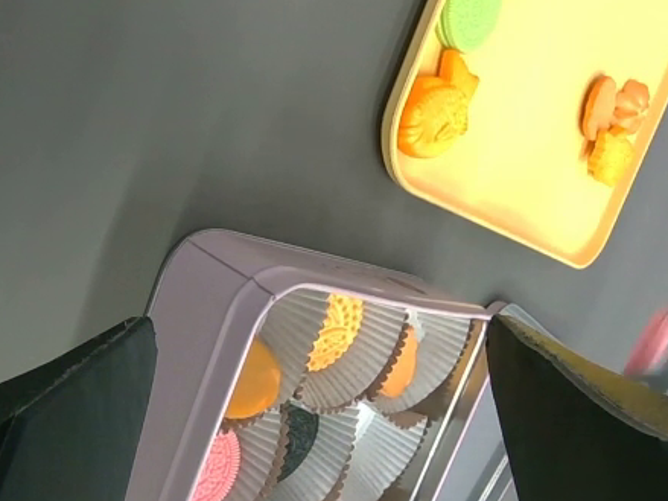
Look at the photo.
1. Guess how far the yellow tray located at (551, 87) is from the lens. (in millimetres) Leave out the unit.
375
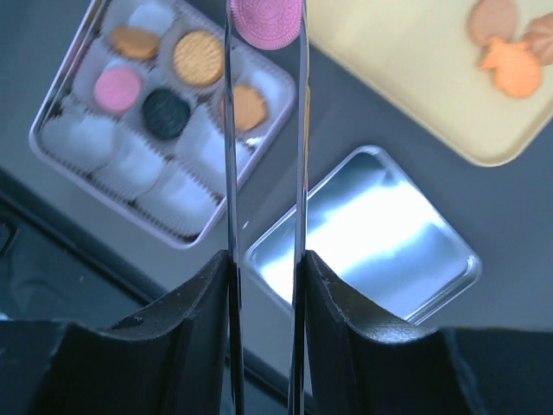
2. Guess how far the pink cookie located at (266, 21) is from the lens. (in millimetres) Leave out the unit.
144
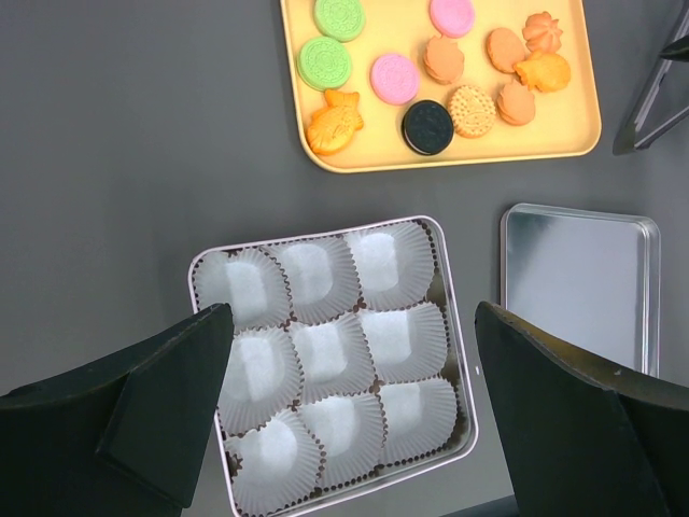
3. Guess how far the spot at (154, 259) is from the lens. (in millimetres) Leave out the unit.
304
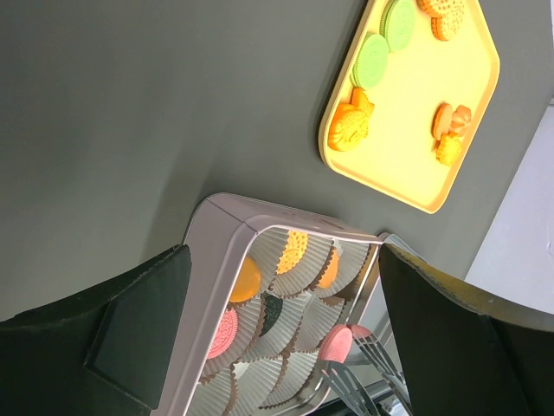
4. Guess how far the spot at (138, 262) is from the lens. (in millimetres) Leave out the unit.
210
